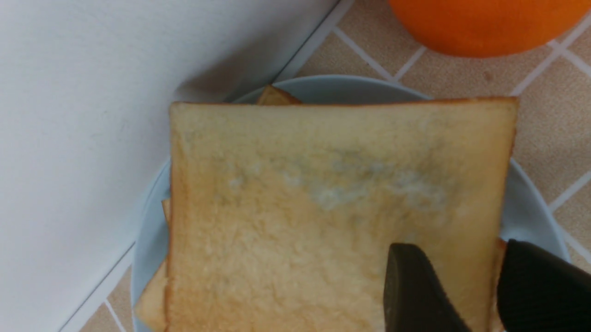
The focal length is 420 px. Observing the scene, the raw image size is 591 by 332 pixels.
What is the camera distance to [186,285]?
15.0cm

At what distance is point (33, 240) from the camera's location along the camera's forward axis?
0.17 metres

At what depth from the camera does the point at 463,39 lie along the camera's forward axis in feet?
0.46

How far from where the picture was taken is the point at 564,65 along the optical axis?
155 millimetres

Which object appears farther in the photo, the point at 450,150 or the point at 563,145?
the point at 563,145

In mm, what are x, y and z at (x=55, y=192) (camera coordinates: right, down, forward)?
(-93, 8, 161)

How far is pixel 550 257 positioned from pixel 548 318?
0.049 ft

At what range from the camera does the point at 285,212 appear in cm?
13.9

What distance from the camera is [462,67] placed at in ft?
0.55

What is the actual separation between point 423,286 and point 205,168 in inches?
3.30

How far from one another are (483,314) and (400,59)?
0.343 feet

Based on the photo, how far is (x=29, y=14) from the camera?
0.10 m

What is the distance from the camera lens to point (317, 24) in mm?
193

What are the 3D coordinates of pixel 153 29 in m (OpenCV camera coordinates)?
(-0.047, -0.046, 0.135)

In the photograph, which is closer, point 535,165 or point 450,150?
point 450,150

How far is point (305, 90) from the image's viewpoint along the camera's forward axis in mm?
173

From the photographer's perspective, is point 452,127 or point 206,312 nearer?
point 452,127

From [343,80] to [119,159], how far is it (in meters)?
0.10

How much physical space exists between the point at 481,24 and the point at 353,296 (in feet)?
0.32

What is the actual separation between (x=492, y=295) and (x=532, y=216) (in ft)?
0.13

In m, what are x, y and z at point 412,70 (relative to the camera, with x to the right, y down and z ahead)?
(0.048, -0.042, 0.174)
